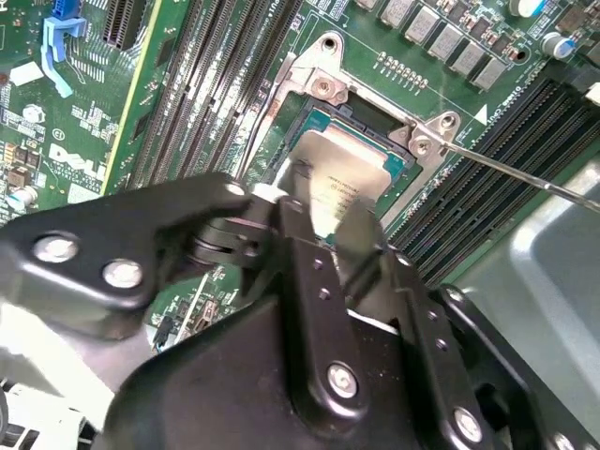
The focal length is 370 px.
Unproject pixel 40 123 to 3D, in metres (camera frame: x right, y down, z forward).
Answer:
(-0.109, -0.042, 0.155)

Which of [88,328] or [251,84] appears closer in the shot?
[88,328]

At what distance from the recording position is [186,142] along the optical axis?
0.506ft

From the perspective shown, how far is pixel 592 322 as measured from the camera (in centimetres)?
13.2

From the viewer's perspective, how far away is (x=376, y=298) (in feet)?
0.374

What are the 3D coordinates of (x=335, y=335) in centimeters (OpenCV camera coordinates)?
(0.7, 2.2, 7.3)

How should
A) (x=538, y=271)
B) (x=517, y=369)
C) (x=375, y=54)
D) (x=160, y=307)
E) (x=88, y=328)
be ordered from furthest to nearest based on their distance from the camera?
(x=160, y=307)
(x=538, y=271)
(x=375, y=54)
(x=517, y=369)
(x=88, y=328)

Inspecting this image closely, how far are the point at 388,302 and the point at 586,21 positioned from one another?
119 millimetres

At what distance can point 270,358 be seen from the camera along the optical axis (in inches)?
2.75

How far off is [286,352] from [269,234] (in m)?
0.044

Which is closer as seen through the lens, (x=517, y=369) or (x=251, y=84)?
(x=517, y=369)

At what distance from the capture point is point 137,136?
5.53 inches

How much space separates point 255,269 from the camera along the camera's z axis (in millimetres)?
115

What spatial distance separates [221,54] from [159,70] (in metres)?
0.023

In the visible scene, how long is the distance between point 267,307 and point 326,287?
1.4 cm

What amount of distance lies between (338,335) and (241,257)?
0.047m

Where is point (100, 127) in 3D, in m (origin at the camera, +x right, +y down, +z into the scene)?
(-0.084, -0.040, 0.156)

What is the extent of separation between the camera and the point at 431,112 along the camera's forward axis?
0.146 metres

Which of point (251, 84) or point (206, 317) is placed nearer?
point (251, 84)

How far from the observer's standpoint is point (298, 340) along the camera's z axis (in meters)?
0.071

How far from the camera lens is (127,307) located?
62mm

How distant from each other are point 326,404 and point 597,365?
0.387ft

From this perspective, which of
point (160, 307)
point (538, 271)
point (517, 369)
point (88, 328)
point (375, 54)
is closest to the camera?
point (88, 328)
